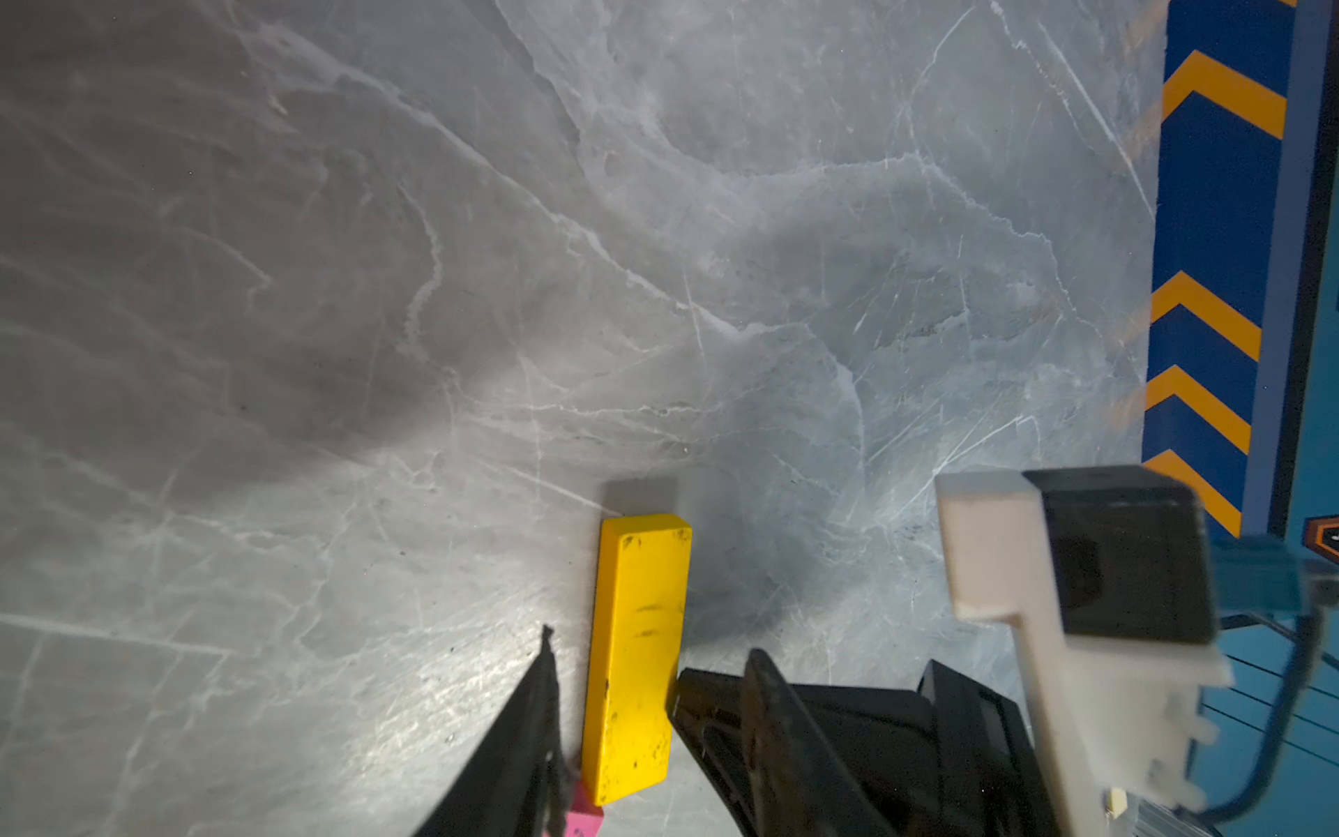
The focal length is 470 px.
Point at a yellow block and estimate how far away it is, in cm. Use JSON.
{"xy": [644, 545], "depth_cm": 15.6}
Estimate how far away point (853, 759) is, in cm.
12.5
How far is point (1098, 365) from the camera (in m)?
0.358
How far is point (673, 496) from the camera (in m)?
0.177
